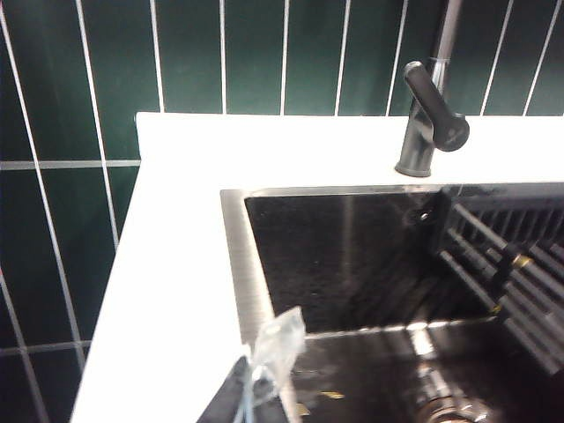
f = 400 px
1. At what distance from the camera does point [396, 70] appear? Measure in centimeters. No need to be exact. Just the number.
55
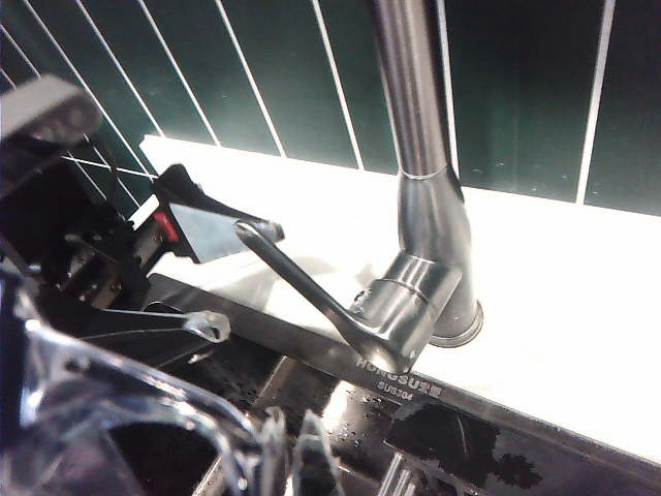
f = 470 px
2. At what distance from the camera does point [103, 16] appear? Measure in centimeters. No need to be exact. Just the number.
38
